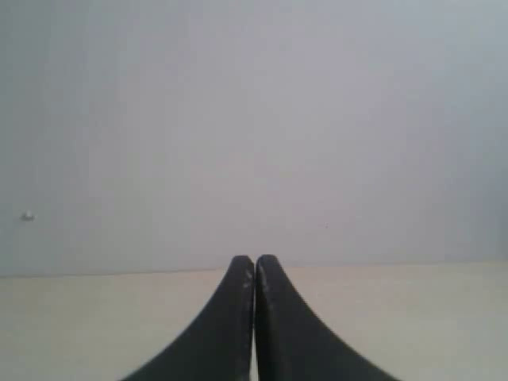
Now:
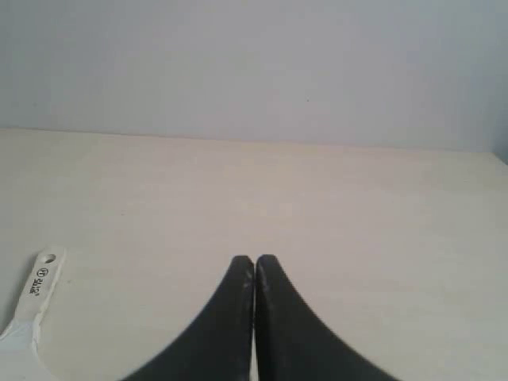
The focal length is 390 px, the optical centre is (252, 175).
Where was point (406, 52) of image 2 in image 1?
[411, 180]
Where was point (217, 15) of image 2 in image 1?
[239, 166]
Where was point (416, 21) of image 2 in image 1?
[415, 155]
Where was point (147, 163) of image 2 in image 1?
[184, 304]
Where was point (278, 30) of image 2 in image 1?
[293, 173]
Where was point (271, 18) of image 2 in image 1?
[285, 164]
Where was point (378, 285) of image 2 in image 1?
out of view
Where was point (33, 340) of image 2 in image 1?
out of view
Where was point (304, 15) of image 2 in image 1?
[314, 159]
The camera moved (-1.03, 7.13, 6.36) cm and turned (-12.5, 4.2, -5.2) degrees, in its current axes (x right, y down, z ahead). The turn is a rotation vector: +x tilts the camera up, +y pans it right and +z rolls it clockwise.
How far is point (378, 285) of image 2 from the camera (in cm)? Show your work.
Match in image 1: out of view, so can't triangulate
Depth ≈ 40.1 cm
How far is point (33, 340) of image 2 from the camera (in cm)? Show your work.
Match in image 1: out of view, so can't triangulate
Depth ≈ 31.1 cm
